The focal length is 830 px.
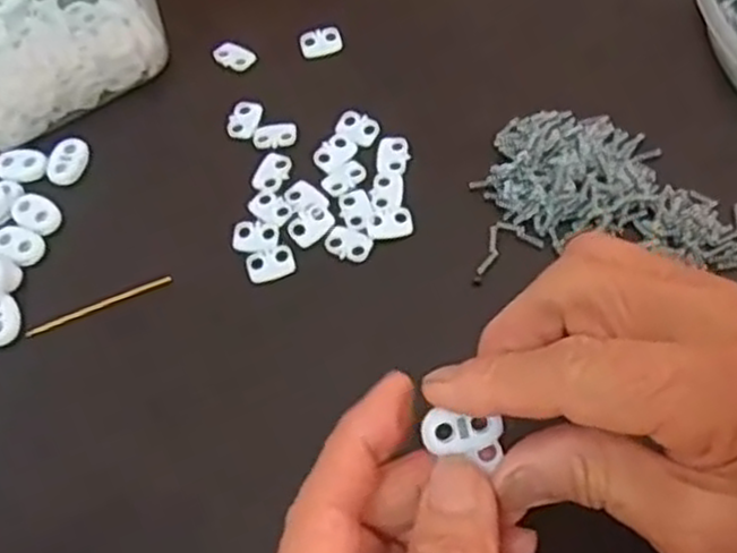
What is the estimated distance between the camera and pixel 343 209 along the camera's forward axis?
13.57 inches

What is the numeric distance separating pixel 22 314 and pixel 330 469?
182 millimetres

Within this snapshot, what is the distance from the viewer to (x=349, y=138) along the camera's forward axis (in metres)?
0.361

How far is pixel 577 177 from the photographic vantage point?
0.331 m

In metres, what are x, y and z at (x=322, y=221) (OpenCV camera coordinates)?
(-0.019, -0.023, 0.342)

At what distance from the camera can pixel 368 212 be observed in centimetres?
34.2

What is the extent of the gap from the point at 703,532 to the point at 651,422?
0.098 feet

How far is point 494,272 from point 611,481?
12.8 cm

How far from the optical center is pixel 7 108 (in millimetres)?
362

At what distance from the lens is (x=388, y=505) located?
0.753 ft

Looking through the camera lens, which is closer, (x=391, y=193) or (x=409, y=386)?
(x=409, y=386)

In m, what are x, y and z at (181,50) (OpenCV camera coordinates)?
(-0.088, -0.106, 0.398)

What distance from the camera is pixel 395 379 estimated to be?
233 mm

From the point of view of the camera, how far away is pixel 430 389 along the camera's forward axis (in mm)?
228

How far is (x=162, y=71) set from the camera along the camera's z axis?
1.296 feet

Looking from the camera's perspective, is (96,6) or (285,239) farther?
(96,6)

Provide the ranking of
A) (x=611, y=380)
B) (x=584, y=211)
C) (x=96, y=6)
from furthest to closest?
(x=96, y=6)
(x=584, y=211)
(x=611, y=380)

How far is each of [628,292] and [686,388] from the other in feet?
0.106

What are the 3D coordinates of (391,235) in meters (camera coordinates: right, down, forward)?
(0.009, -0.017, 0.337)

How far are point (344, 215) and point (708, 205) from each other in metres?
0.146

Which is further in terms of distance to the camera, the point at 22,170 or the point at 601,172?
the point at 22,170

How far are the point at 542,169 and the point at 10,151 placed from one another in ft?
0.765

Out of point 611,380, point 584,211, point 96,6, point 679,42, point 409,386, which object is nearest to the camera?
point 611,380
